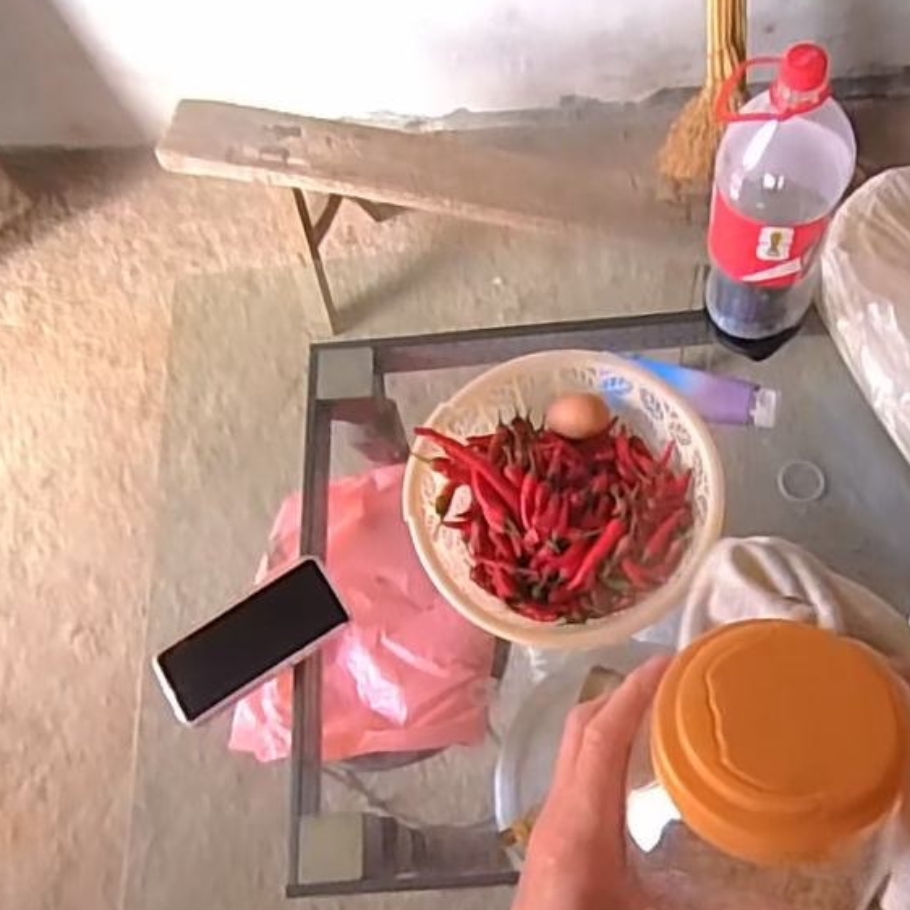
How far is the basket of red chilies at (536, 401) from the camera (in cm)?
84.1
